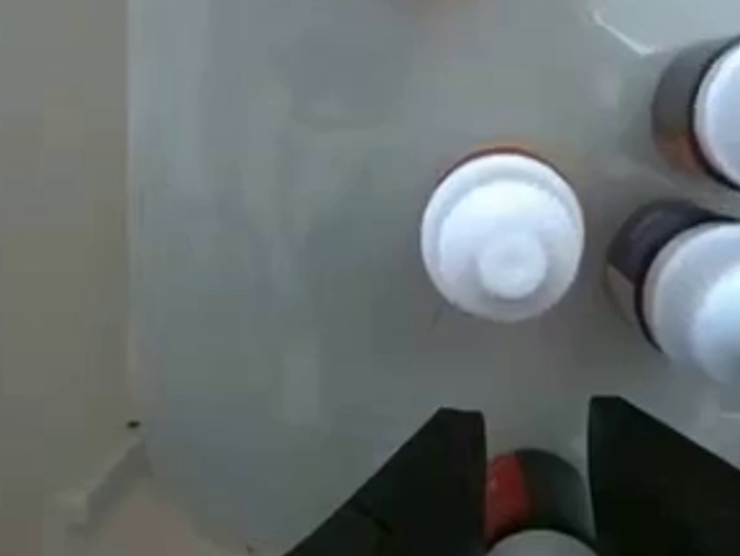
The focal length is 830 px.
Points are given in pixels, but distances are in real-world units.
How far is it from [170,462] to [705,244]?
0.285ft

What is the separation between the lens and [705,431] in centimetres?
12.3

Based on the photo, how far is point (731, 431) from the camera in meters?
0.122

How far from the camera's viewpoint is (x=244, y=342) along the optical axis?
127mm

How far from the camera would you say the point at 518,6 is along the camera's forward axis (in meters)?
0.113

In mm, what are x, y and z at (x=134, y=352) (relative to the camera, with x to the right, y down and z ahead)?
(-35, 11, 129)

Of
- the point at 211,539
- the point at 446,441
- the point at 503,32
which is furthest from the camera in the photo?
the point at 211,539

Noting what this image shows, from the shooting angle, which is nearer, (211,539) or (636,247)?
(636,247)

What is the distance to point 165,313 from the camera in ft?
0.418

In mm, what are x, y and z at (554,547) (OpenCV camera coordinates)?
(22, 33, 98)

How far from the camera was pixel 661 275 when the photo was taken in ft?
0.311

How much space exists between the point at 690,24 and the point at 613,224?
30 millimetres

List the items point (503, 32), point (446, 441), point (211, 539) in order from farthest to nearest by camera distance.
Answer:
point (211, 539) → point (503, 32) → point (446, 441)

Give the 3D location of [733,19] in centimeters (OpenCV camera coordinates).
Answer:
(5.0, -3.6, 11.0)

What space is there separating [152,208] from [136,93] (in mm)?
16

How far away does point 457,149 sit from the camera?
4.64 inches

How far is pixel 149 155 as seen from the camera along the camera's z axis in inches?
4.81

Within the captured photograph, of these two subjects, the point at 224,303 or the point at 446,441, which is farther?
the point at 224,303

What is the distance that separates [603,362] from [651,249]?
26 mm

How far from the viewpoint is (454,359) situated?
0.125m

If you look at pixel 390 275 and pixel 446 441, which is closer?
pixel 446 441

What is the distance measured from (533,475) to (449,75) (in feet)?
0.190

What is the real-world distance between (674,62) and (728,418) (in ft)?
0.178
